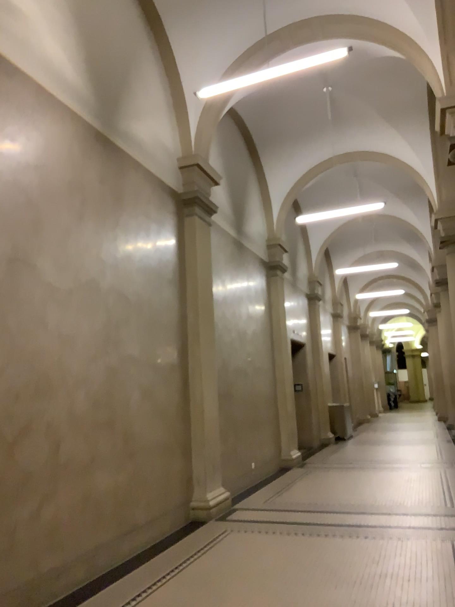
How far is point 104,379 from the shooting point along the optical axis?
4836mm

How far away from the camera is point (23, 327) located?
12.7ft

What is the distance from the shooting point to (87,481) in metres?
4.45

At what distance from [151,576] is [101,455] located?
1.11 m

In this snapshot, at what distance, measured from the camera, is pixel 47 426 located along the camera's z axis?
4.02m

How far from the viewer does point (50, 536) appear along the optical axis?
3.93m

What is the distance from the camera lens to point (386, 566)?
4.14 m

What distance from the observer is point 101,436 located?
4723 millimetres

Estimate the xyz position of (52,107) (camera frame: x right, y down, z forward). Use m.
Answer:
(-1.56, -1.70, 4.56)

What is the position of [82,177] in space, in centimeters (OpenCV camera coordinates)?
(-138, -114, 489)

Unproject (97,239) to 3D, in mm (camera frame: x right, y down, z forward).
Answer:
(-1262, -560, 4973)

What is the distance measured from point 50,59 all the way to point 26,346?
8.49 ft

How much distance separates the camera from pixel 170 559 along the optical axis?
4.61 m

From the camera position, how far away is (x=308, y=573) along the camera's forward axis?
4.14m
